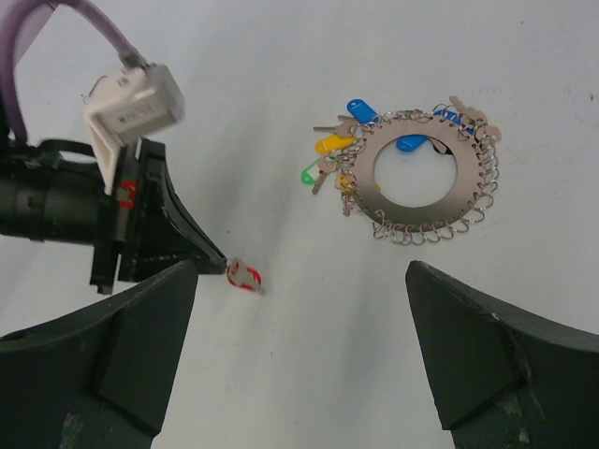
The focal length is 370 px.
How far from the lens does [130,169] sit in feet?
0.739

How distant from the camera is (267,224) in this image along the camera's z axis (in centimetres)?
41.2

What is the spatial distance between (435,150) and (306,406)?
0.289 m

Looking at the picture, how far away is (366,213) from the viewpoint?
0.383 metres

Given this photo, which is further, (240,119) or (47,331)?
(240,119)

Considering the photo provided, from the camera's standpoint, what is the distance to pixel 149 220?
0.262 meters

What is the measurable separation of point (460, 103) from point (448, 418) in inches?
14.98

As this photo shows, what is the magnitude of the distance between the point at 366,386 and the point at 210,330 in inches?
6.57

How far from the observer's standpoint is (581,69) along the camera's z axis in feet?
1.265

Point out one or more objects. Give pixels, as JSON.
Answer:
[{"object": "large silver wire keyring", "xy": [426, 213]}]

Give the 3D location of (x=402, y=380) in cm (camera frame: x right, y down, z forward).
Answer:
(8.6, 13.3, 31.6)

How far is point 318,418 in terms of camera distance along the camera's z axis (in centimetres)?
32.1

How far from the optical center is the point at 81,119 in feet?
1.895

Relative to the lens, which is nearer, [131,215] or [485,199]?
[131,215]

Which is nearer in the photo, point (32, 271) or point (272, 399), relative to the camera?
point (272, 399)

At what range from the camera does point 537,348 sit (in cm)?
6.7

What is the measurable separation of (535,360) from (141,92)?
0.203 m

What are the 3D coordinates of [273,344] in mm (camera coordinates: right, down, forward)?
(-29, 115, 357)
